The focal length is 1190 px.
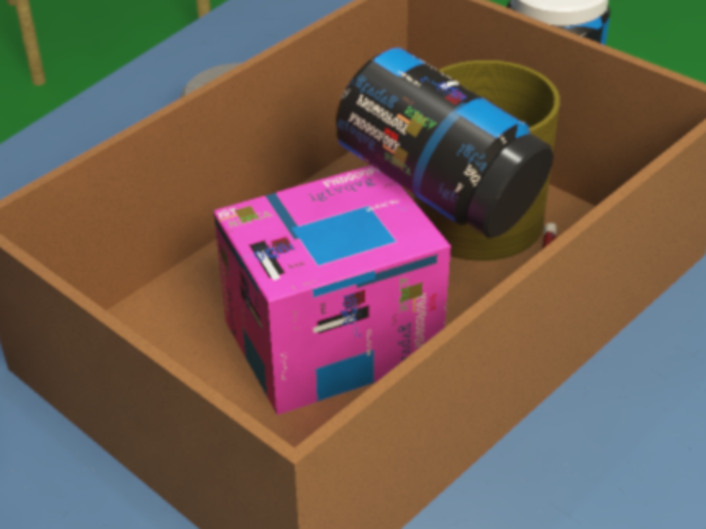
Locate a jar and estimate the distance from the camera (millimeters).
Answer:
[443,143], 664 millimeters

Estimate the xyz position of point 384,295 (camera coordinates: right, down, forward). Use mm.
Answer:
(17, 18, 673)

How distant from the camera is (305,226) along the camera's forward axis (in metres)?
0.684

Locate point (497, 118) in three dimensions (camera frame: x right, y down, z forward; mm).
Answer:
(79, -80, 668)

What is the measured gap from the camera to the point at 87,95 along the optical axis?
3.179 ft

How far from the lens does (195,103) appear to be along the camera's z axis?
746mm

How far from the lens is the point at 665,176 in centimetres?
69.1

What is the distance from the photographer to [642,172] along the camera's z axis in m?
0.677

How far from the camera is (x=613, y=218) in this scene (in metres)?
0.662

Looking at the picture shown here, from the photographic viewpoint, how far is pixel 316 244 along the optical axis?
672 millimetres

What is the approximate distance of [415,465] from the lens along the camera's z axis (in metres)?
0.615

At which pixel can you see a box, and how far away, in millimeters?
(330, 284), 649 millimeters
